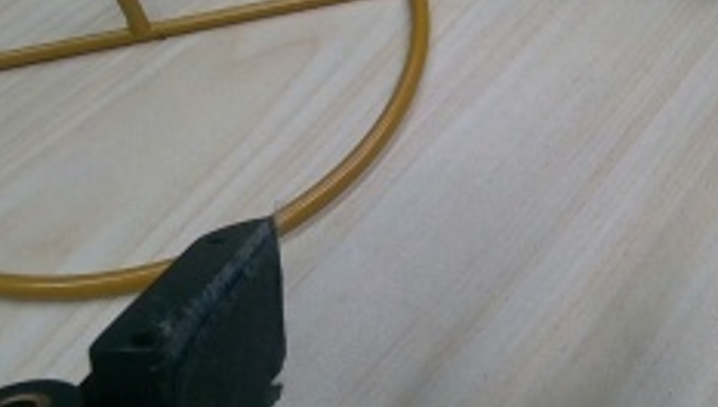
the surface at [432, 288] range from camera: 14.4 cm
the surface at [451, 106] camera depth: 17.1 cm
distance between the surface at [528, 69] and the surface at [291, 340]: 9.3 cm
